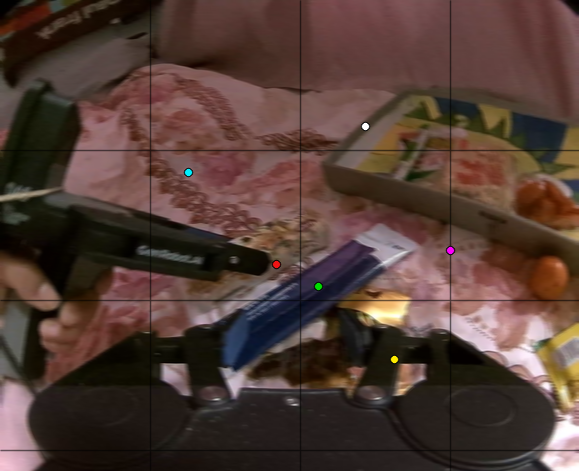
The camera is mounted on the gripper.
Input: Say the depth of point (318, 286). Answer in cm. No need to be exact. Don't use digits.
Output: nineteen centimetres
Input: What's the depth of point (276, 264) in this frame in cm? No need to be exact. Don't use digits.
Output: twenty-two centimetres
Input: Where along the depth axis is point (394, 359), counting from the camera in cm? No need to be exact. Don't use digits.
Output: seven centimetres
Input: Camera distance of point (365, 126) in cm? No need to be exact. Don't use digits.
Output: thirty-two centimetres
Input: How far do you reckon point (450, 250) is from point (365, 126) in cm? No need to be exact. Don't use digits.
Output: twenty-one centimetres
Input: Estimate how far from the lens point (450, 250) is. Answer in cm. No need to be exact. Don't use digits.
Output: nineteen centimetres
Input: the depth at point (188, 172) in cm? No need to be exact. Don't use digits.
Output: forty-two centimetres
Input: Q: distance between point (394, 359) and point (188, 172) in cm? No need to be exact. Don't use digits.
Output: forty-four centimetres
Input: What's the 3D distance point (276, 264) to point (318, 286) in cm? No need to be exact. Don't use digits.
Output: five centimetres
